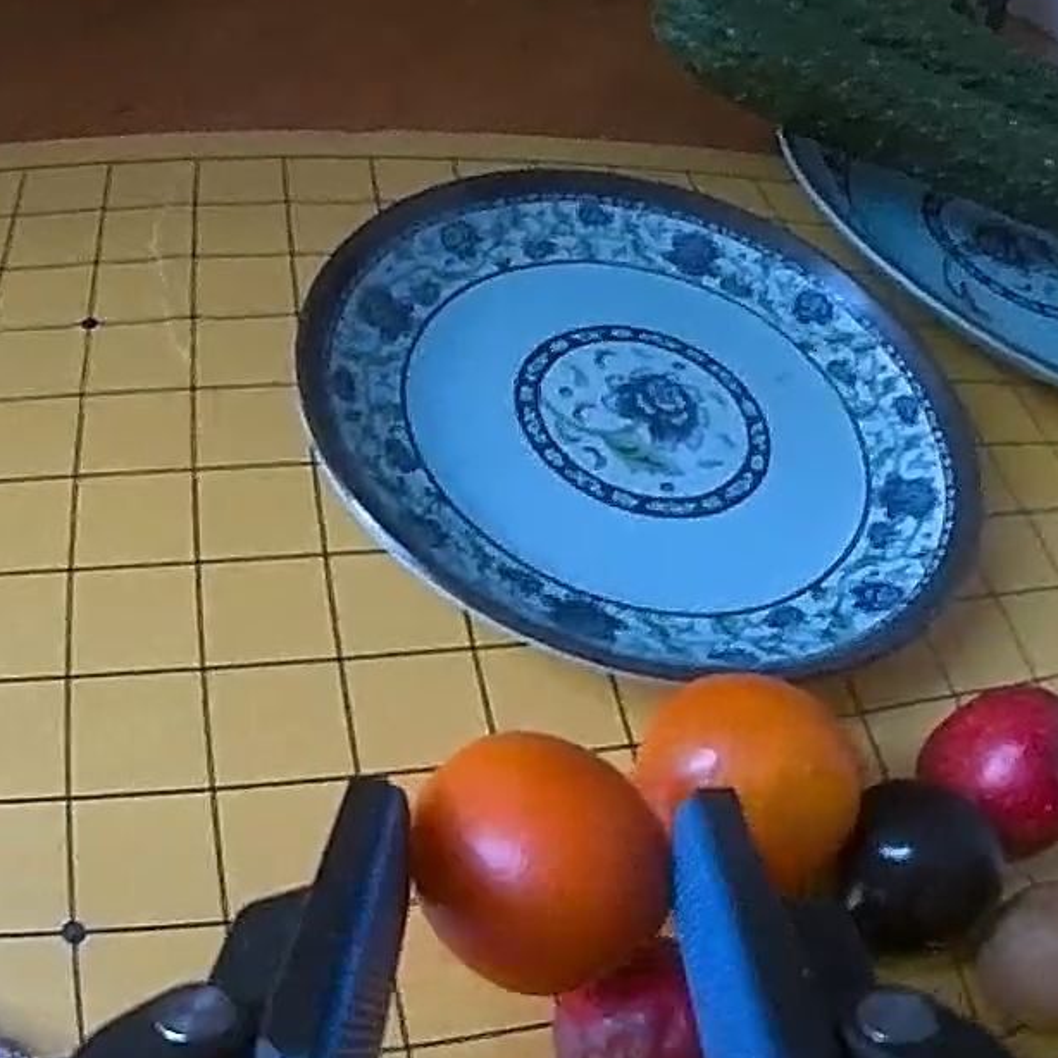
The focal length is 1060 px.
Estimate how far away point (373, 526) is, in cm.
17.7
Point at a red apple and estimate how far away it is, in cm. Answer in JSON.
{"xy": [1010, 753], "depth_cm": 16.0}
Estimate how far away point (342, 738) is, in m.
0.169
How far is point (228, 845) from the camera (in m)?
0.154
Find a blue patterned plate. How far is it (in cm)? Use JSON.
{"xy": [619, 412], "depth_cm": 22.4}
